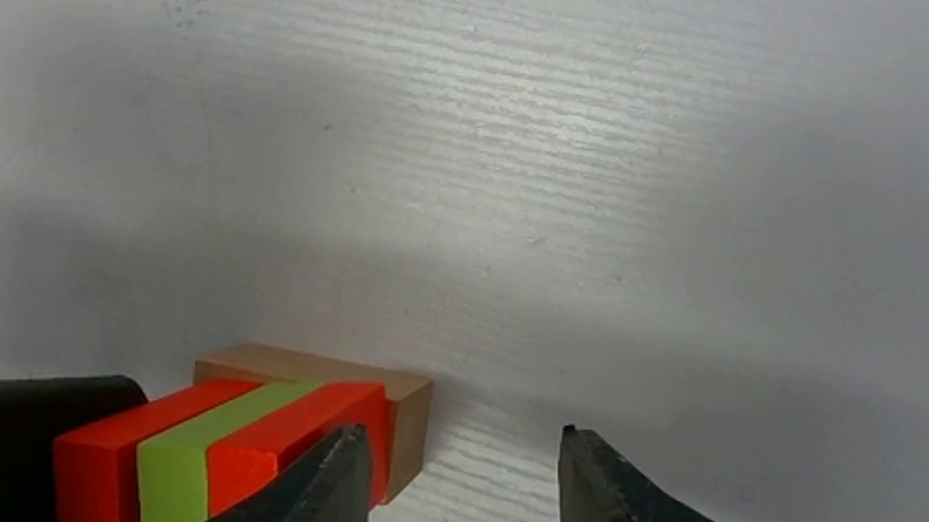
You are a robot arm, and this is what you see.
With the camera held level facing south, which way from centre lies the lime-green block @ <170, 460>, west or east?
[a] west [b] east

b

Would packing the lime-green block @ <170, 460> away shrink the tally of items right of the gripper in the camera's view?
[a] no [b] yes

a

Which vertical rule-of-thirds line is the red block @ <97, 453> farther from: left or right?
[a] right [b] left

a

